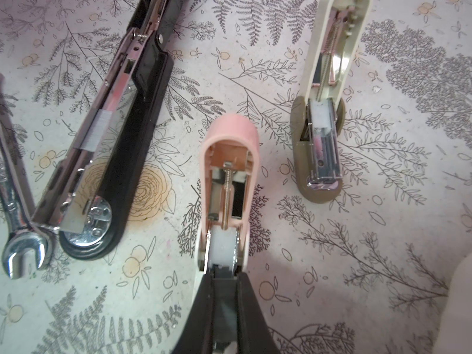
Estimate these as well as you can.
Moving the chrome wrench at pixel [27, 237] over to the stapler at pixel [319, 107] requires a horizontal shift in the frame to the right.
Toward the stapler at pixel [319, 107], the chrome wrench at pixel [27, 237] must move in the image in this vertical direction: up.
